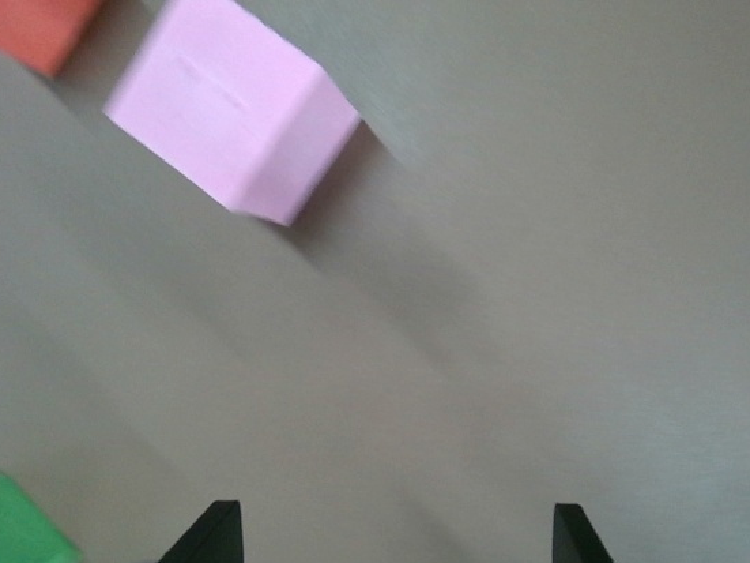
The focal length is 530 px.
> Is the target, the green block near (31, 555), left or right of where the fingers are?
Left!
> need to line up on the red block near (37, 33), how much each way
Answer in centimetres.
Move 17.0 centimeters to the left and 19.2 centimeters up to align with the red block near (37, 33).
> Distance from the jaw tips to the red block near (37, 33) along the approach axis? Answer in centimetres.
Approximately 9.4 centimeters.
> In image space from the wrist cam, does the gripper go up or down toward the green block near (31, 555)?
Nudge it down.
